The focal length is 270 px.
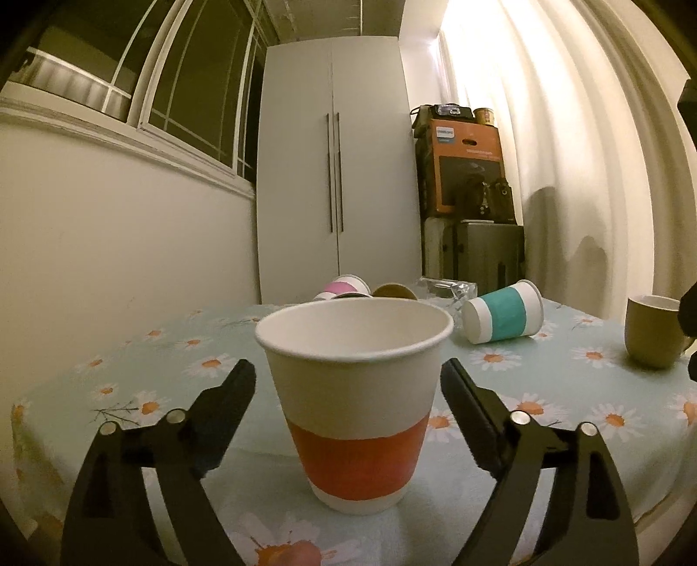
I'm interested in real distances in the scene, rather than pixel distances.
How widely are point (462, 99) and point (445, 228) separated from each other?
1091 mm

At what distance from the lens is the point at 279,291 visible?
5.375ft

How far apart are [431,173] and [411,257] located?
517mm

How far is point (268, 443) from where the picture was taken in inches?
5.73

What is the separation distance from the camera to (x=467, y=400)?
0.277ft

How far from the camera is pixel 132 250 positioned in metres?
0.607

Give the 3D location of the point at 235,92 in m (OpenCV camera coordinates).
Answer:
(-0.689, -1.196, 1.179)

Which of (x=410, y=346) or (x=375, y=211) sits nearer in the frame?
(x=410, y=346)

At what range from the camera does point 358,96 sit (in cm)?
142.2

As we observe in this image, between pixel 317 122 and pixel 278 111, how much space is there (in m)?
0.295

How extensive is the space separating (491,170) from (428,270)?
2.247 ft

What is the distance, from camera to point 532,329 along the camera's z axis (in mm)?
271

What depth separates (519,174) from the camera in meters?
0.988

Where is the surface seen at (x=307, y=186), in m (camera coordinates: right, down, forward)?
(-0.260, -0.637, 1.533)

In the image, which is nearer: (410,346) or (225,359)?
(410,346)

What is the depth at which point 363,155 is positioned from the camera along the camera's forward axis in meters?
1.491

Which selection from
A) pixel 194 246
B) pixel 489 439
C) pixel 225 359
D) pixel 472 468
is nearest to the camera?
pixel 489 439
